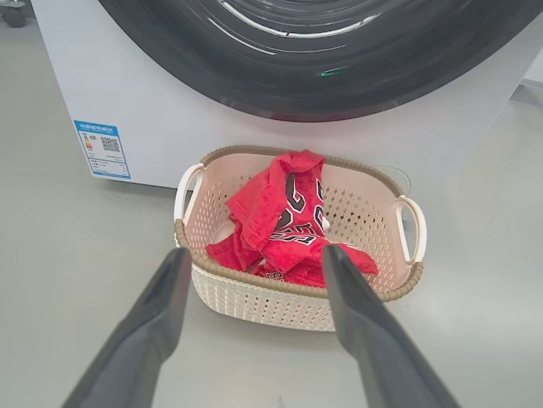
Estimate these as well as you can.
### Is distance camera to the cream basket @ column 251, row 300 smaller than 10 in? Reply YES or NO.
NO

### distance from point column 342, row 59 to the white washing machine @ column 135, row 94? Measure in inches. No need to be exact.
Estimated: 10 in.

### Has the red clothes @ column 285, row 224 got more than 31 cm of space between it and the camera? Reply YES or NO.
YES

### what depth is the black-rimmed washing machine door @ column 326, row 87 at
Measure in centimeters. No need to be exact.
The black-rimmed washing machine door @ column 326, row 87 sits about 38 cm away.

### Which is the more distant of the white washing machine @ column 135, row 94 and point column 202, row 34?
My answer is the white washing machine @ column 135, row 94.

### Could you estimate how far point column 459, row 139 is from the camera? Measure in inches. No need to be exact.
About 18 in from the camera.

